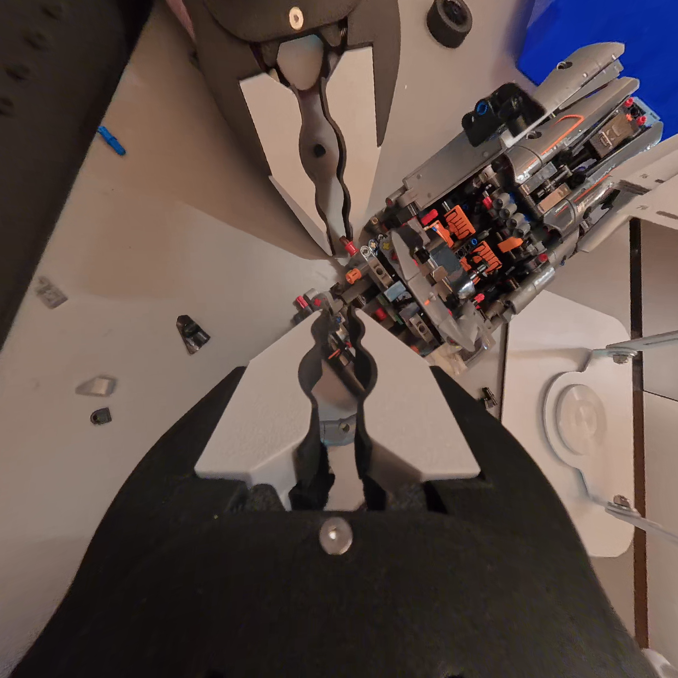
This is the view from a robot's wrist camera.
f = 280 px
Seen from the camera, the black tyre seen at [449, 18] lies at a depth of 26.6 centimetres.
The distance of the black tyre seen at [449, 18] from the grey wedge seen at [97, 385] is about 41.5 centimetres.
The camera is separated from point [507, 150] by 19.2 centimetres.
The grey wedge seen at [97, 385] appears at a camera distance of 15.1 centimetres.
